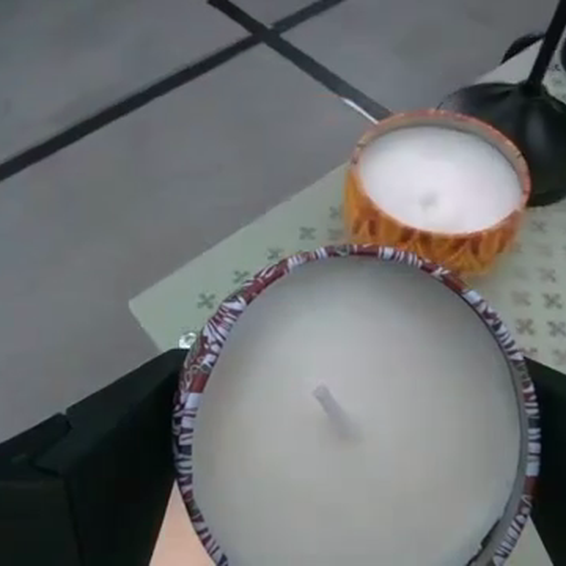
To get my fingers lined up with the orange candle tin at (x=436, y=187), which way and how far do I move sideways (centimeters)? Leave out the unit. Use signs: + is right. +3.9
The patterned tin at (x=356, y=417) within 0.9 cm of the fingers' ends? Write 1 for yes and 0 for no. 0
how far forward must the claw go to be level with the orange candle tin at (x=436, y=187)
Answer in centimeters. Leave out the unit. 8.1
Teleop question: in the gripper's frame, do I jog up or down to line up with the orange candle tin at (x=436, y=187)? up
